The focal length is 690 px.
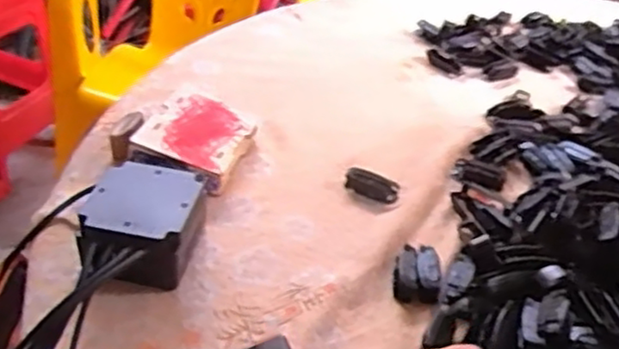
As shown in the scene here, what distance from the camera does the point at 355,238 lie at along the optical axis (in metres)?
0.56

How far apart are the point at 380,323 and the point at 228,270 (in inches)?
4.70

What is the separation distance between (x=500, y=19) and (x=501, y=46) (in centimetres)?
7.9

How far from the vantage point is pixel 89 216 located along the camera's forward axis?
0.48m

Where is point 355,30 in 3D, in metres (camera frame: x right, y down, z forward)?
(0.059, -0.188, 0.894)

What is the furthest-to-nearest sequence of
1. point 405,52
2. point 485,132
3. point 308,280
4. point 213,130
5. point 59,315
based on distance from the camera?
point 405,52
point 485,132
point 213,130
point 308,280
point 59,315

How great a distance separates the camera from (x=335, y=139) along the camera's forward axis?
0.69 m

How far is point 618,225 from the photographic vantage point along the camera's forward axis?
0.55 m

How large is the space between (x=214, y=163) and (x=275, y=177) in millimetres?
67

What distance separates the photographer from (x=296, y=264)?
529 millimetres

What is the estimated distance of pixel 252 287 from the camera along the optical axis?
0.51 metres

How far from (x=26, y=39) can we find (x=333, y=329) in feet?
6.23

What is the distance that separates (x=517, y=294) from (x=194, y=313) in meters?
0.23

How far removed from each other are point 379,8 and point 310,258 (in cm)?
51.5

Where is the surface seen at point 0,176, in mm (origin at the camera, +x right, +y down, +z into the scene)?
(-771, 4, 1702)

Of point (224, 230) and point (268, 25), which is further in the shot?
point (268, 25)

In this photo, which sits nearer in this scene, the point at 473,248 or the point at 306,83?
the point at 473,248

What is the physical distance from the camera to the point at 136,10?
2193 millimetres

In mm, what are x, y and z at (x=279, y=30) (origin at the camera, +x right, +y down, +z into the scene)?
(-38, -182, 865)

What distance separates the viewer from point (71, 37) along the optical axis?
4.609ft

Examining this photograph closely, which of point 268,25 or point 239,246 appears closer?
point 239,246

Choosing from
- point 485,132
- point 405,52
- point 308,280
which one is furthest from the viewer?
point 405,52

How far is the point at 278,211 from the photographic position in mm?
581
